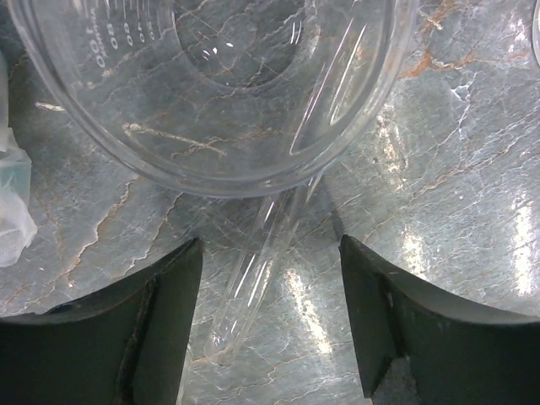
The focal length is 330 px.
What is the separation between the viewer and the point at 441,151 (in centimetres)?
13.5

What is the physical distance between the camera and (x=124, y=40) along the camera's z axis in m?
0.11

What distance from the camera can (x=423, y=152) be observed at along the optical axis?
0.441 ft

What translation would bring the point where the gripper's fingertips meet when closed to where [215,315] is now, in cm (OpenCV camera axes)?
(-3.0, 4.1, 2.5)

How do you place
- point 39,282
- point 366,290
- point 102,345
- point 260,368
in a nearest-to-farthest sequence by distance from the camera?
point 102,345 → point 366,290 → point 39,282 → point 260,368

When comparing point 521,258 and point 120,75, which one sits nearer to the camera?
point 120,75

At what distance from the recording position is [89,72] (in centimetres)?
11.3

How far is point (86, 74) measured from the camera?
0.373 feet

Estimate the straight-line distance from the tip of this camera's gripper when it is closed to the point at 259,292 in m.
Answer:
0.03

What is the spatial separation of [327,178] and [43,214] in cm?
12.2

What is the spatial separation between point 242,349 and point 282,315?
1.39 inches

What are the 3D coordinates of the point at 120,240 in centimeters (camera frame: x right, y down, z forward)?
(-7.0, 1.7, 14.8)

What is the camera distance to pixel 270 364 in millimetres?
198

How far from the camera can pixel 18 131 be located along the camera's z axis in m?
0.12

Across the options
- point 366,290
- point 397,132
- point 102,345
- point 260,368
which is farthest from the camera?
point 260,368

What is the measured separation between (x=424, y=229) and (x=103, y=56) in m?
0.15

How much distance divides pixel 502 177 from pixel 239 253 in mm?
121

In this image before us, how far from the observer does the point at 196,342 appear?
7.25 inches

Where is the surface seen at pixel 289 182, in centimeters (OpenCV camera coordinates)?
(0.6, -0.9, 13.8)

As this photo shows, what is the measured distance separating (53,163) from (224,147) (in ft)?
0.22

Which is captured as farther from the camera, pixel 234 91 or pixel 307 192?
pixel 307 192

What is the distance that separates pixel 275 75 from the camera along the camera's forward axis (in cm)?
11.7

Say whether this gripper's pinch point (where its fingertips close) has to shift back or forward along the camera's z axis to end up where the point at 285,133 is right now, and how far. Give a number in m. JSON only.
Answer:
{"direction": "back", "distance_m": 0.021}

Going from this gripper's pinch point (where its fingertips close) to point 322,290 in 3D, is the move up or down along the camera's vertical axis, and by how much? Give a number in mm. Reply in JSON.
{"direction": "down", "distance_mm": 26}

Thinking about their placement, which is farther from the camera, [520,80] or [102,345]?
[520,80]

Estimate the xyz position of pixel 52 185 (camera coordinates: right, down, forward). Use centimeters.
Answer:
(-9.0, -0.8, 13.3)

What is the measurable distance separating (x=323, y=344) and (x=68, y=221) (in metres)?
0.15
